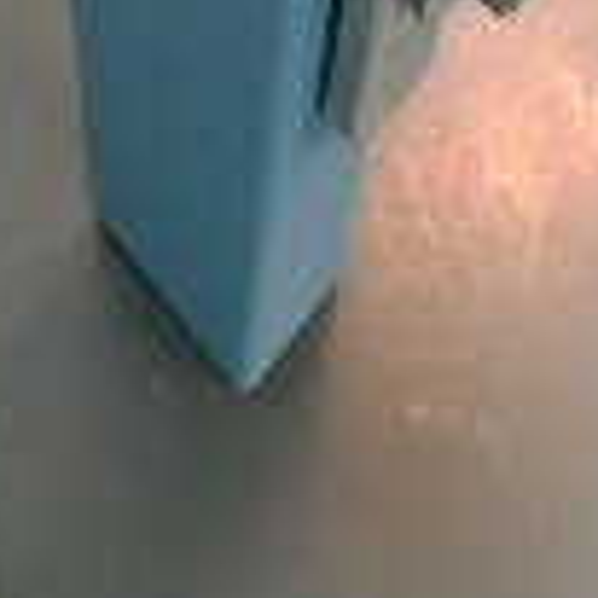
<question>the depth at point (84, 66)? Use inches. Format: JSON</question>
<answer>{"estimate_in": 6.7}</answer>
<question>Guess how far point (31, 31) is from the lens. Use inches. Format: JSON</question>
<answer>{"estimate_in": 8.9}</answer>
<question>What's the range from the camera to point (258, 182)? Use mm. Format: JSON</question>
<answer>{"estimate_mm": 146}</answer>
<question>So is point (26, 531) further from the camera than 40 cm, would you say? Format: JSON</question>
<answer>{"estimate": false}</answer>
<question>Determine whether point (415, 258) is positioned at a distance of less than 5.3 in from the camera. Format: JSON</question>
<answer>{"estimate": false}</answer>
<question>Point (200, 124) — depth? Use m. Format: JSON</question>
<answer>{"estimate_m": 0.148}</answer>
